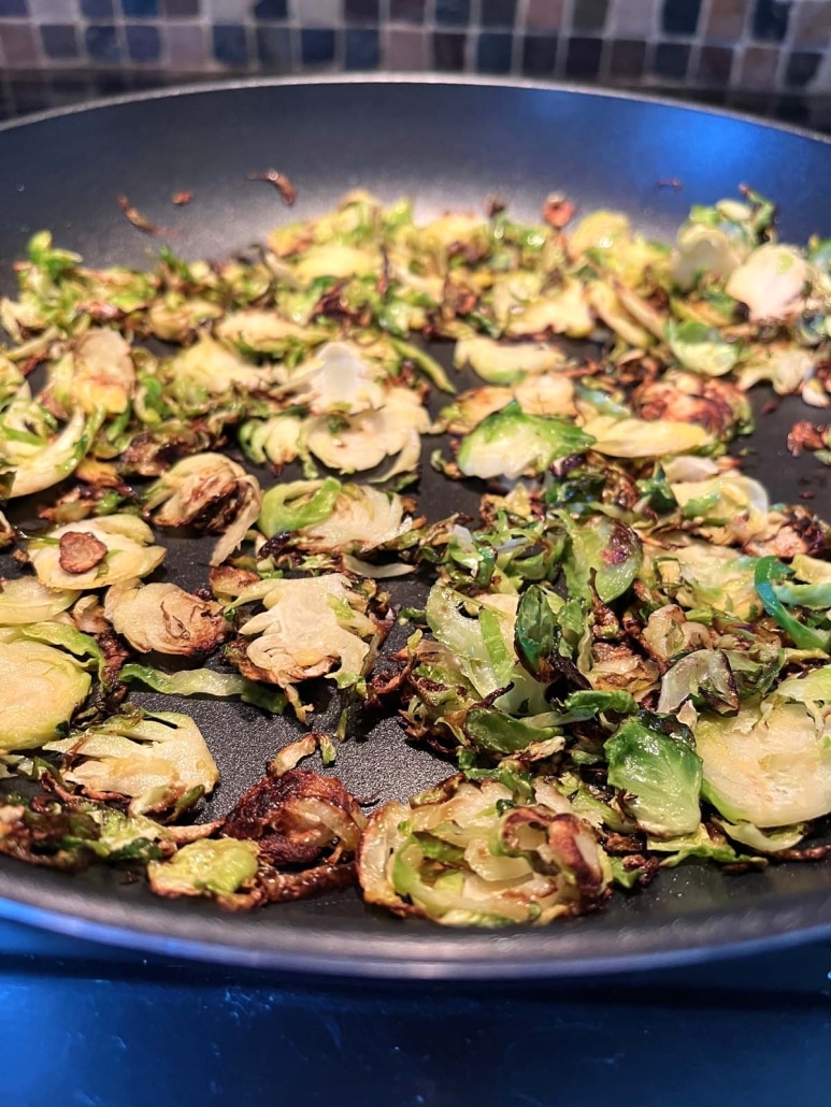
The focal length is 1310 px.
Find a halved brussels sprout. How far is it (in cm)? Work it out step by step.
Location: (482, 856)
Edges: (358, 851), (606, 860)
Size in the image = √((606 − 358)² + (860 − 851)²) = 248 px
Actual size ≈ 3.8 cm
Depth = focal length × actual size ÷ size in the image = 1310 × 3.8 ÷ 248 = 20.1 cm
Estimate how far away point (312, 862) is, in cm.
21.0
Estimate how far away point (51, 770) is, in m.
0.216
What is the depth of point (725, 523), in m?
0.266
